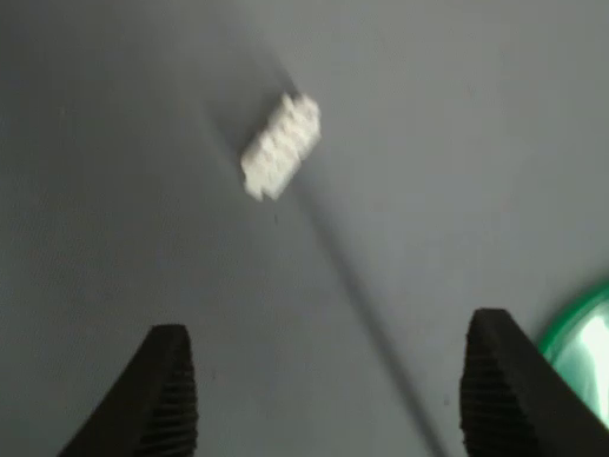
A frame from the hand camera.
Which side of the green lid would I tap, right or left as seen in the image, to move it closer to the white terminal?
right

In the camera view, does sliding the white terminal toward the green lid mean moving it left or right?
right

